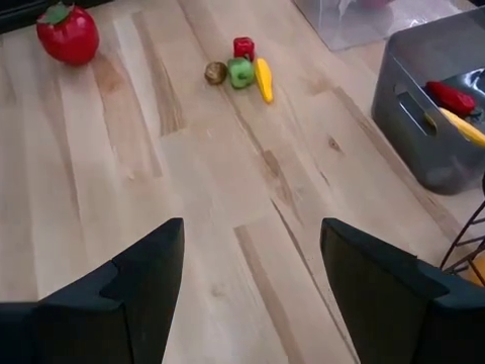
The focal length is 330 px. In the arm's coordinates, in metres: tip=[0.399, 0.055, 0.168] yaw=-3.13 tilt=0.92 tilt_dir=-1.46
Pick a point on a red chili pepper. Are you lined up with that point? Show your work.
Red chili pepper: at (459, 102)
Spot straight below the gripper: (270, 321)
Error right in the picture ≈ 0.201 m
Error up in the picture ≈ 0.200 m
Picture right, in the arm's axes = (cos(yaw), sin(yaw)) = (cos(-3.13), sin(-3.13)) = (-1.000, -0.012)
Picture up, in the arm's axes = (-sin(yaw), cos(yaw)) = (0.012, -1.000)
Move = error right × picture right + error up × picture up = 0.201 × (-1.000, -0.012) + 0.200 × (0.012, -1.000) = (-0.199, -0.202) m
Goal = tip + move = (0.399, 0.055) + (-0.199, -0.202) = (0.200, -0.147) m
Distance to move = √((-0.199)² + (-0.202)²) = 0.284 m
Lined up (within 0.02 m)? 0.284 ≥ 0.02, so no
